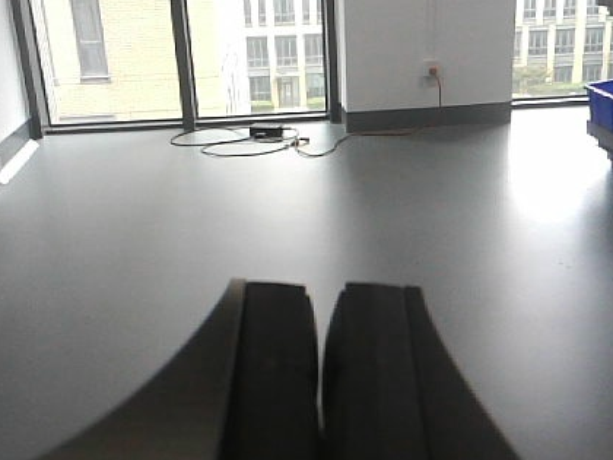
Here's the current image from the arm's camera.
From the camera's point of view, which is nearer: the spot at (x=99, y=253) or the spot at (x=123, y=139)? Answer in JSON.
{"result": "spot at (x=99, y=253)"}
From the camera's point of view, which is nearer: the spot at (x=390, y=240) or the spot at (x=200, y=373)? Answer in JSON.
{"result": "spot at (x=200, y=373)"}
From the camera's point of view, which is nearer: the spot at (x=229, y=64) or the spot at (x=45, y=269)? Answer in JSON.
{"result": "spot at (x=45, y=269)"}
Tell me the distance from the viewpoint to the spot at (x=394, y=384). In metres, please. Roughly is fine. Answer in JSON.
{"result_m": 0.1}
